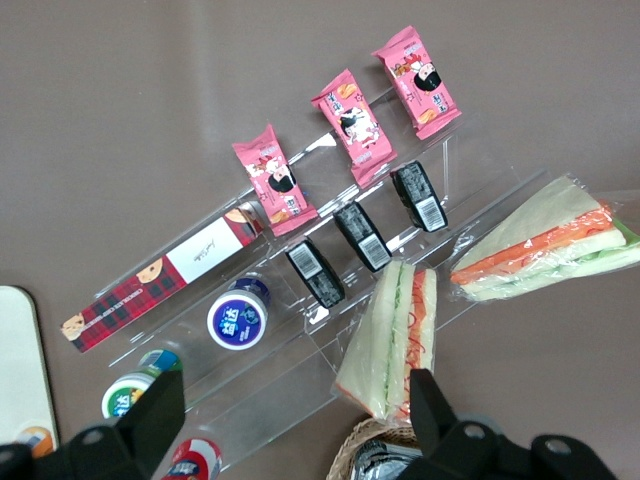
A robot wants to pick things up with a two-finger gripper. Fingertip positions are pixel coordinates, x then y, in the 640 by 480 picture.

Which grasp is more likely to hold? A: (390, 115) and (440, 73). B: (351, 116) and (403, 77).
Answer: A

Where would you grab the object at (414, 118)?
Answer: [[385, 107], [437, 66]]

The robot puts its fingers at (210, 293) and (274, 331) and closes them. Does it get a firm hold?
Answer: Yes

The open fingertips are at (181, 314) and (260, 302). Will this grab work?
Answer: No

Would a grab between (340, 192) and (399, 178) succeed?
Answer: No

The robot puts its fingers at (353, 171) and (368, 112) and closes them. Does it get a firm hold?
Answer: No

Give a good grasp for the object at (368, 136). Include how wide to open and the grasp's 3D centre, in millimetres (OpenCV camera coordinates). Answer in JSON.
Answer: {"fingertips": [[330, 145], [378, 116]], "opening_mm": 69, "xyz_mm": [37, -137, 480]}

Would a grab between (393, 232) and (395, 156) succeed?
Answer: No

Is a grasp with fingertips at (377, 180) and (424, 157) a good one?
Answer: Yes

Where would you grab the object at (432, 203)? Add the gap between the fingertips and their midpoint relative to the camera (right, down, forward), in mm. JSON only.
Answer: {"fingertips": [[393, 207], [435, 187]], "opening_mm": 51, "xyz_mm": [97, -46, 415]}

